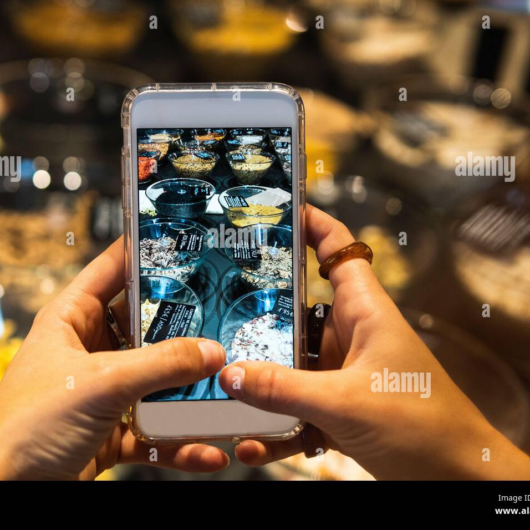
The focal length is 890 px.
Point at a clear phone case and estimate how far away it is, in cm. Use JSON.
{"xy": [130, 235], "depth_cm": 34.5}
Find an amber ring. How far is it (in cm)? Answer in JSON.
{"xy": [345, 256], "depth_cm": 36.7}
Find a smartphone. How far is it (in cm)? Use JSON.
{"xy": [214, 244], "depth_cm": 34.4}
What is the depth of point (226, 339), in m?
0.34
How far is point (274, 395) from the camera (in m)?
0.32
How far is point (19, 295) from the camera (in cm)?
48.7
